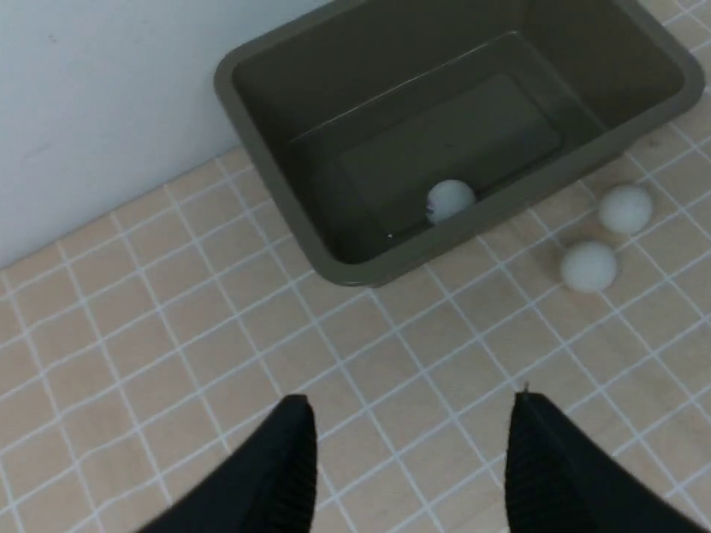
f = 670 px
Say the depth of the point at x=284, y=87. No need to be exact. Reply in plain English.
The point at x=284, y=87 lies at roughly 56 centimetres from the camera.
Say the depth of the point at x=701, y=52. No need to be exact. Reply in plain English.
The point at x=701, y=52 lies at roughly 59 centimetres from the camera.
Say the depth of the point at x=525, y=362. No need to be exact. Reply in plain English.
The point at x=525, y=362 lies at roughly 48 centimetres from the camera.
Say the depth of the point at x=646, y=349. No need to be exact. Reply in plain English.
The point at x=646, y=349 lies at roughly 47 centimetres from the camera.
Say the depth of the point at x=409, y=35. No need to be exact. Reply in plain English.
The point at x=409, y=35 lies at roughly 57 centimetres from the camera.
